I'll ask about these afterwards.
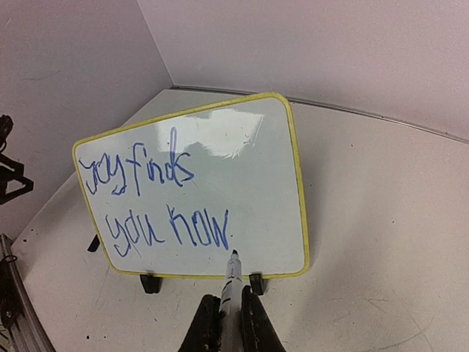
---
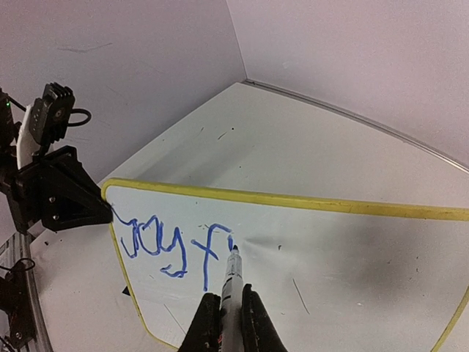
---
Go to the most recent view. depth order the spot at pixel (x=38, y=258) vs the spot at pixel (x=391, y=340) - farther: The spot at pixel (x=38, y=258).
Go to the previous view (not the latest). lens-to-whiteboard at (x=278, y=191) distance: 26.9 centimeters.
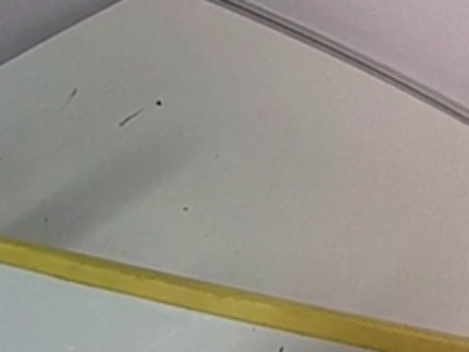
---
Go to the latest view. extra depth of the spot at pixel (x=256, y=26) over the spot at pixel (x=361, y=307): 22.9 centimeters.
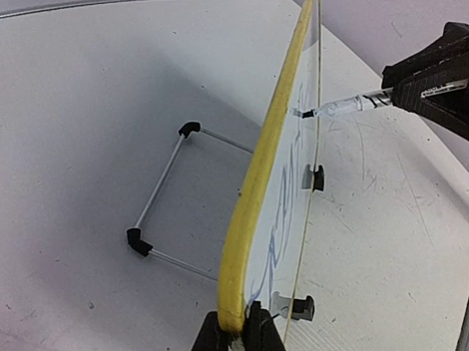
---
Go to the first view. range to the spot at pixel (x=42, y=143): 55.8 centimeters.
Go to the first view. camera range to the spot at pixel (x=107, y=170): 31.0 centimeters.
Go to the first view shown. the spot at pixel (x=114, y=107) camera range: 71.3 centimeters.
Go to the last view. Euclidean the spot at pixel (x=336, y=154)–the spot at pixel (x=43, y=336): 42.3 centimeters.
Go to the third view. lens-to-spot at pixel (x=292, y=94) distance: 52.5 centimeters.
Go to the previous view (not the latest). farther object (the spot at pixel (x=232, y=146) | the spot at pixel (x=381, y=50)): The spot at pixel (x=381, y=50).
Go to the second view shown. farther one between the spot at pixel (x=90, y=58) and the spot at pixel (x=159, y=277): The spot at pixel (x=90, y=58).
